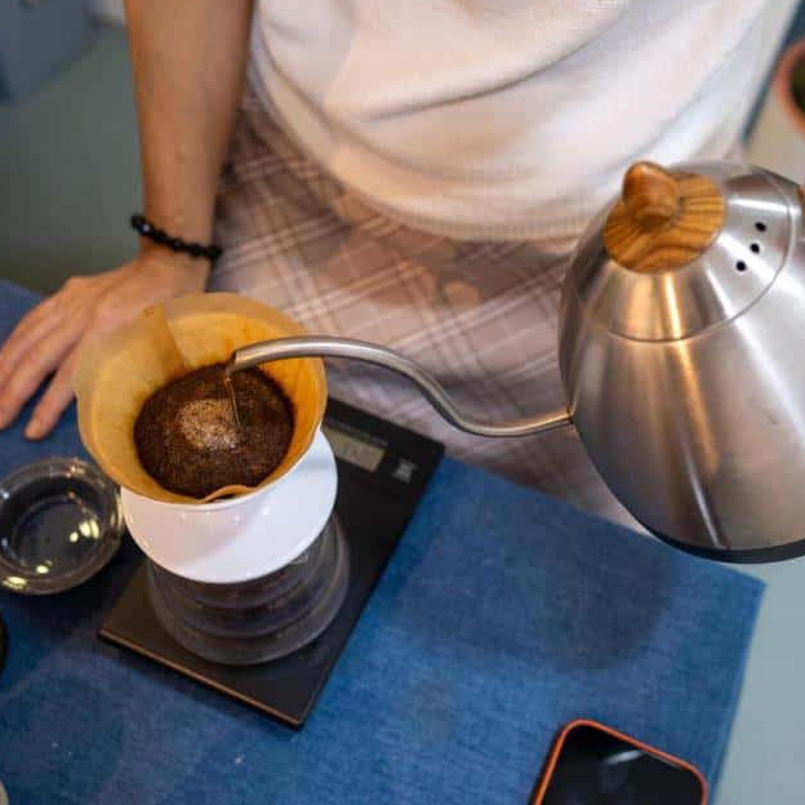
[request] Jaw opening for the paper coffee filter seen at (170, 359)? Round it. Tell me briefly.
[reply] Somewhere near 11 cm.
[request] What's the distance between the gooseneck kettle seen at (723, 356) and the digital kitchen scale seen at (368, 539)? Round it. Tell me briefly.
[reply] It's about 26 cm.
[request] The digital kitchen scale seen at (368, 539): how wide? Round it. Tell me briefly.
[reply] 12 cm, roughly.
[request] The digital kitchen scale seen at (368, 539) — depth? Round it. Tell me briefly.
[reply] That's 59 cm.
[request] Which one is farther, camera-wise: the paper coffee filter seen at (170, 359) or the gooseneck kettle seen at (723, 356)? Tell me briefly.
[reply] It's the paper coffee filter.
